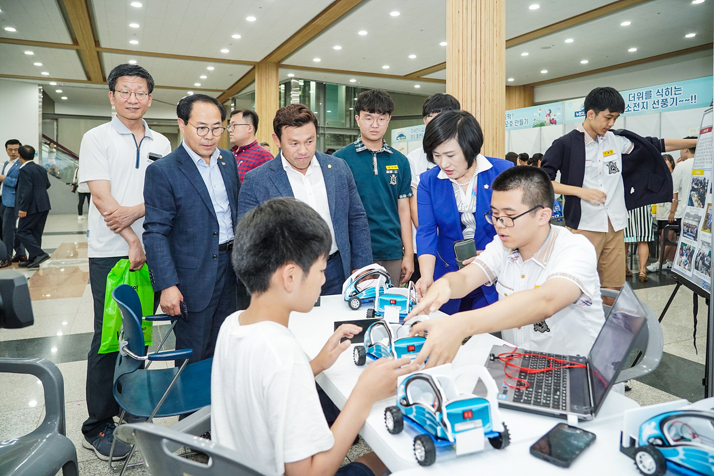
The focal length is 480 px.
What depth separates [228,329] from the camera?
1.08 meters

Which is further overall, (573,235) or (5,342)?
(5,342)

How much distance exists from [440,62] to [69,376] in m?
11.1

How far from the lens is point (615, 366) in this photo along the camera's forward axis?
1011 mm

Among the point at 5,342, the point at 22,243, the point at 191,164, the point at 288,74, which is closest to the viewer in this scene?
the point at 191,164

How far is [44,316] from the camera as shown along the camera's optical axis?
15.1ft

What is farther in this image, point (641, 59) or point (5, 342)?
point (641, 59)

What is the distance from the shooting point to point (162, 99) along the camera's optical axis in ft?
58.4

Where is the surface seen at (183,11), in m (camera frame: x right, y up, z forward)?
(-2.96, 3.87, 8.21)

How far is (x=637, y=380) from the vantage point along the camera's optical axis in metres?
3.07

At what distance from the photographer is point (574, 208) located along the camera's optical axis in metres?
3.24

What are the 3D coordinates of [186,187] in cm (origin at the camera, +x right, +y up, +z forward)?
(-78, 23, 222)

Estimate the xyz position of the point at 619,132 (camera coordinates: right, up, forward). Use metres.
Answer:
(1.71, 0.69, 3.13)

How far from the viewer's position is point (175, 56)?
11375mm

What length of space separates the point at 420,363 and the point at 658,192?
271 cm

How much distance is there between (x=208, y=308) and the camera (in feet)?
7.57

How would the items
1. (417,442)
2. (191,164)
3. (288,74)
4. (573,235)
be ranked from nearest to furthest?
(417,442) → (573,235) → (191,164) → (288,74)

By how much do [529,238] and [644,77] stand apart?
40.7ft

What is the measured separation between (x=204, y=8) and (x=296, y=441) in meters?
8.66

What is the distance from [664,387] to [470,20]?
113 inches

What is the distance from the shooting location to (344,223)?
2451mm

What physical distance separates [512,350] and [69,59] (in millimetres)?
13367

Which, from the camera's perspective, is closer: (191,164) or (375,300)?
(375,300)
